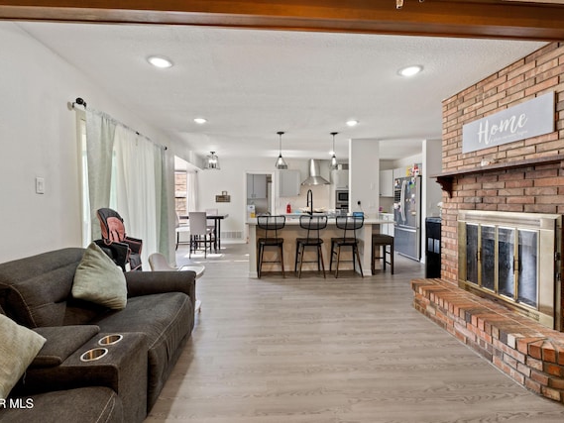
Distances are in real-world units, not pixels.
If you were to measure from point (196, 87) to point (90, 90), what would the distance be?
1003mm

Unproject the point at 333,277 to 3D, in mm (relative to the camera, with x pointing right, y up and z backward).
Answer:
(804, -1036, -4814)

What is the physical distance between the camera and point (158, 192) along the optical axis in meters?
4.91

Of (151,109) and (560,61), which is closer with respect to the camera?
(560,61)

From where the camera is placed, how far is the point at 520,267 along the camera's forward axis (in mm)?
2548

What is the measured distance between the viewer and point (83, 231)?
2899 millimetres

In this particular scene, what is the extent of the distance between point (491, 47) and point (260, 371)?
300 centimetres

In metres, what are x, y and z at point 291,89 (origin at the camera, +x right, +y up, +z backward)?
(0.10, 1.28, -3.24)

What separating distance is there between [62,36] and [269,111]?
2.27 meters

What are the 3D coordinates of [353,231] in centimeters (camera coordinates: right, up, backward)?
(121, -34, -523)

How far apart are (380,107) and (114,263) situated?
133 inches

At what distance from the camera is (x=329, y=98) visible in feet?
11.6

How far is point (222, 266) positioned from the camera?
5580 millimetres

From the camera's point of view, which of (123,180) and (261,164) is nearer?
(123,180)

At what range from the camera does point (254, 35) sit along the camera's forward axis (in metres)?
2.21

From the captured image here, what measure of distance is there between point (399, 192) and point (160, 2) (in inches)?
238

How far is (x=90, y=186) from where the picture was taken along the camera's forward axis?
282 centimetres

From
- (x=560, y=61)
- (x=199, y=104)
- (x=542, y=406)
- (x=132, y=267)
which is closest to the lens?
(x=542, y=406)

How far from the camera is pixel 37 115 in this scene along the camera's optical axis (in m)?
2.26

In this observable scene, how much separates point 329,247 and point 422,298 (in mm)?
2125

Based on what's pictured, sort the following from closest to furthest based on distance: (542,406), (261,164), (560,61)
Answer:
(542,406), (560,61), (261,164)

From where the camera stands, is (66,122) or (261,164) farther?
(261,164)

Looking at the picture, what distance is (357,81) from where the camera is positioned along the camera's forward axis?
3044mm
